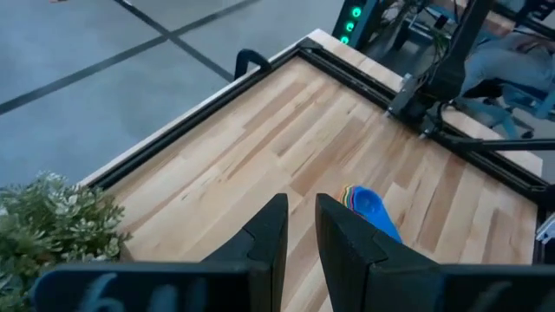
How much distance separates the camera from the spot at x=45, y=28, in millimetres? 1881 millimetres
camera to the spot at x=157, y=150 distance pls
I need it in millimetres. 551 millimetres
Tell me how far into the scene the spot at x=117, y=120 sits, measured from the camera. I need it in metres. 1.576 metres
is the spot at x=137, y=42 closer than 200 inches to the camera Yes
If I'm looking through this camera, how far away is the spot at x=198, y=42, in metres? 2.119 metres
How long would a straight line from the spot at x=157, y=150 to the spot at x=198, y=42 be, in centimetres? 183.0 centimetres
